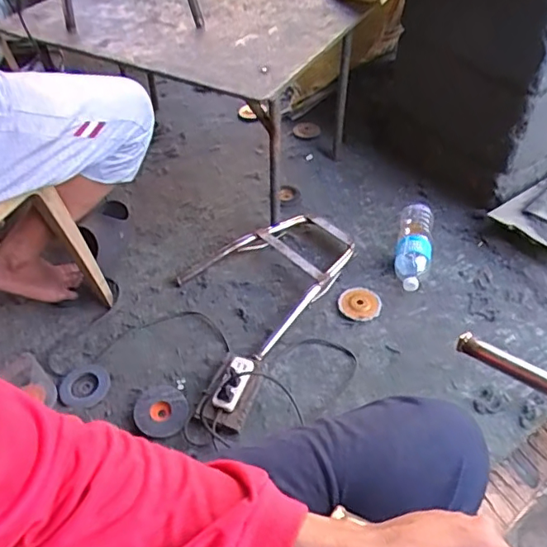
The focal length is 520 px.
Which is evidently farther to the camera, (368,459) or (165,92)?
(165,92)

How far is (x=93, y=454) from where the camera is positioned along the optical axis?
1.133 feet

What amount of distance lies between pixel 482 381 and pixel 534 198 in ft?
1.599

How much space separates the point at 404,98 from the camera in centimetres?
141.1

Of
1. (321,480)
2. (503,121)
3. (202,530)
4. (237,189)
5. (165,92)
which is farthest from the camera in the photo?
(165,92)

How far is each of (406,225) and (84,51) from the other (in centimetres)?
83.3

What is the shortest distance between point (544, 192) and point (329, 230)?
0.519 metres

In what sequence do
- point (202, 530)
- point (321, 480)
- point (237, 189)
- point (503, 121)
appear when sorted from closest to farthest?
point (202, 530) → point (321, 480) → point (503, 121) → point (237, 189)

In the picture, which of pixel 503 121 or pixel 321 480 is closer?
pixel 321 480

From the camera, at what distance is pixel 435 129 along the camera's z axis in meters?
1.401

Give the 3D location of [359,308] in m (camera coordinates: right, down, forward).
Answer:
(0.190, 0.077, 1.150)

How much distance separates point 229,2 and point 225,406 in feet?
3.379

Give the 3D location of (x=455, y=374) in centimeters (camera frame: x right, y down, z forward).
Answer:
(35.3, 19.6, 101.5)

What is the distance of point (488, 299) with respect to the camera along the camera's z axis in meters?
1.137

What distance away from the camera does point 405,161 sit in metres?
1.413

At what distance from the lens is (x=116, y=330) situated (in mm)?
1141

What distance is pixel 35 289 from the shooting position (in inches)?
44.56

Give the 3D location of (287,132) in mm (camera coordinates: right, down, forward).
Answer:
(46, -444, 1651)

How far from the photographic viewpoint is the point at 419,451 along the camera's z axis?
16.09 inches

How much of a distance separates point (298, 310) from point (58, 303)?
21.11 inches

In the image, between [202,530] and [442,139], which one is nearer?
[202,530]

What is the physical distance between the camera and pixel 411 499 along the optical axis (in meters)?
0.390

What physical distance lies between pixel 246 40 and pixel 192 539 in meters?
1.034
